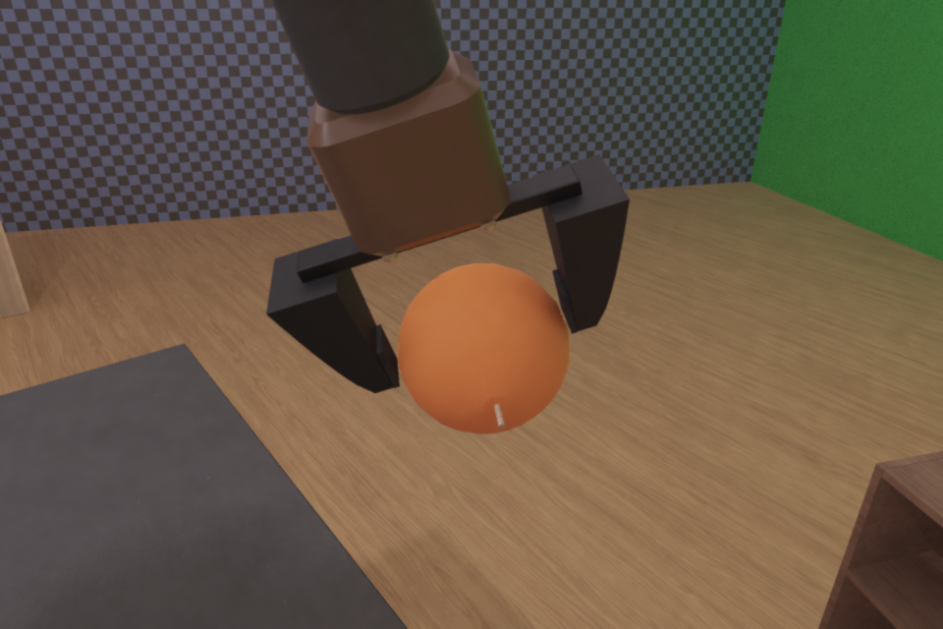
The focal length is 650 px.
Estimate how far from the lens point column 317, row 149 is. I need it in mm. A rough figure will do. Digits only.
187
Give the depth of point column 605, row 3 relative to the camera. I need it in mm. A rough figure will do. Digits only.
3454
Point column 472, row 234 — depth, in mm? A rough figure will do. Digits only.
3230
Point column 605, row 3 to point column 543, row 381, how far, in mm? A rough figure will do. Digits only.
3674
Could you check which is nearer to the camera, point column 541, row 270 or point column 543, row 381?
point column 543, row 381
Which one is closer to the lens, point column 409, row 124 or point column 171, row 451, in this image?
point column 409, row 124
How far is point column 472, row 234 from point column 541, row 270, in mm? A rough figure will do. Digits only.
549
